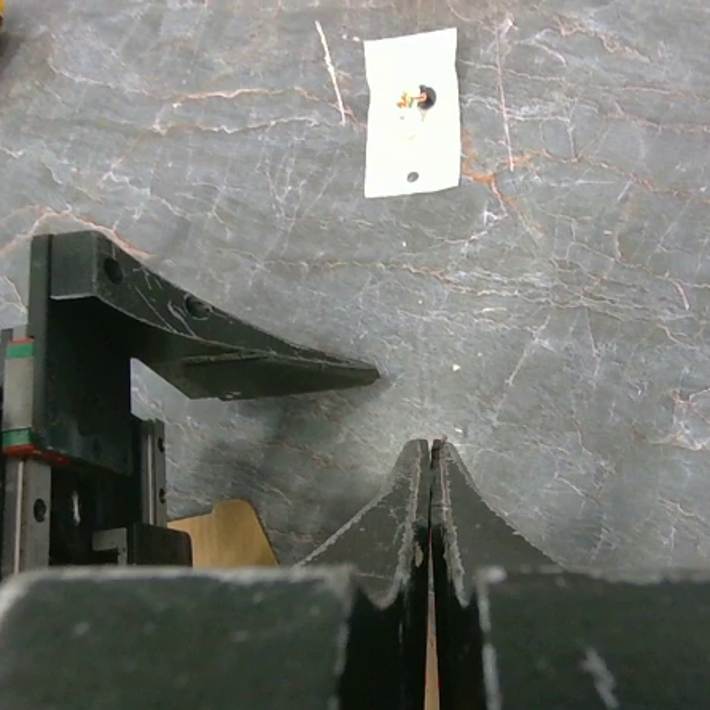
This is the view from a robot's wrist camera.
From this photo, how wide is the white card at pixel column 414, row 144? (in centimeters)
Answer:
About 4.3 centimetres
